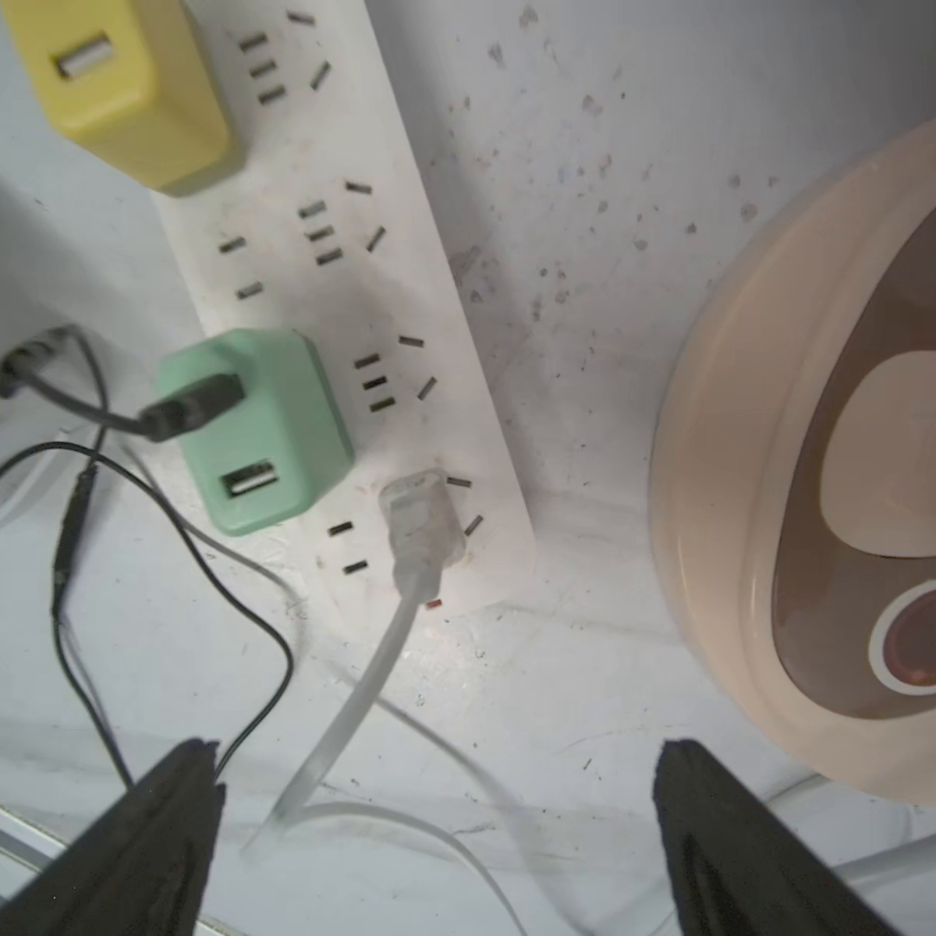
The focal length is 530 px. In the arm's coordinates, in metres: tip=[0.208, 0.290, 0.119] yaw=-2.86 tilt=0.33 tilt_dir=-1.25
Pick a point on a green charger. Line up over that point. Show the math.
Green charger: pixel (264, 430)
Going straight down, the gripper lands at: (454, 599)
Error right in the picture ≈ -0.041 m
Error up in the picture ≈ 0.055 m
Picture right, in the arm's axes = (cos(yaw), sin(yaw)) = (cos(-2.86), sin(-2.86)) = (-0.961, -0.278)
Picture up, in the arm's axes = (-sin(yaw), cos(yaw)) = (0.278, -0.961)
Move = error right × picture right + error up × picture up = -0.041 × (-0.961, -0.278) + 0.055 × (0.278, -0.961) = (0.055, -0.041) m
Target = tip + move = (0.208, 0.290) + (0.055, -0.041) = (0.263, 0.249) m
Distance to move = √(0.055² + (-0.041)²) = 0.069 m
Already lined up (within 0.02 m)? 0.069 ≥ 0.02, so no
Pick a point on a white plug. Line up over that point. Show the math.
White plug: pixel (420, 520)
Going straight down, the gripper lands at: (454, 599)
Error right in the picture ≈ -0.010 m
Error up in the picture ≈ 0.030 m
Picture right, in the arm's axes = (cos(yaw), sin(yaw)) = (cos(-2.86), sin(-2.86)) = (-0.961, -0.278)
Picture up, in the arm's axes = (-sin(yaw), cos(yaw)) = (0.278, -0.961)
Move = error right × picture right + error up × picture up = -0.010 × (-0.961, -0.278) + 0.030 × (0.278, -0.961) = (0.018, -0.026) m
Target = tip + move = (0.208, 0.290) + (0.018, -0.026) = (0.226, 0.264) m
Distance to move = √(0.018² + (-0.026)²) = 0.032 m
Already lined up (within 0.02 m)? 0.032 ≥ 0.02, so no
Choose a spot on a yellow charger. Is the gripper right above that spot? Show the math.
Yellow charger: pixel (127, 87)
Going straight down, the gripper lands at: (454, 599)
Error right in the picture ≈ -0.067 m
Error up in the picture ≈ 0.119 m
Picture right, in the arm's axes = (cos(yaw), sin(yaw)) = (cos(-2.86), sin(-2.86)) = (-0.961, -0.278)
Picture up, in the arm's axes = (-sin(yaw), cos(yaw)) = (0.278, -0.961)
Move = error right × picture right + error up × picture up = -0.067 × (-0.961, -0.278) + 0.119 × (0.278, -0.961) = (0.097, -0.096) m
Target = tip + move = (0.208, 0.290) + (0.097, -0.096) = (0.305, 0.194) m
Distance to move = √(0.097² + (-0.096)²) = 0.136 m
Lined up (within 0.02 m)? 0.136 ≥ 0.02, so no
